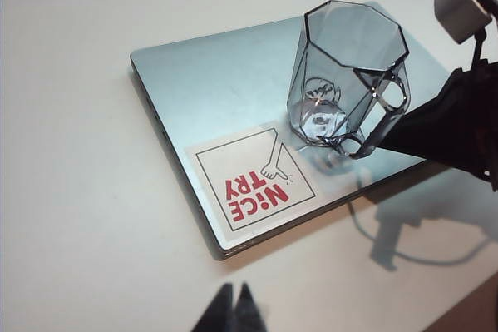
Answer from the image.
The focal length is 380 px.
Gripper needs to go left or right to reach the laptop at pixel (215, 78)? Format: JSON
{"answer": "left"}

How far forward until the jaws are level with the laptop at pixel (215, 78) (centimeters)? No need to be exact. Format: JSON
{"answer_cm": 30}

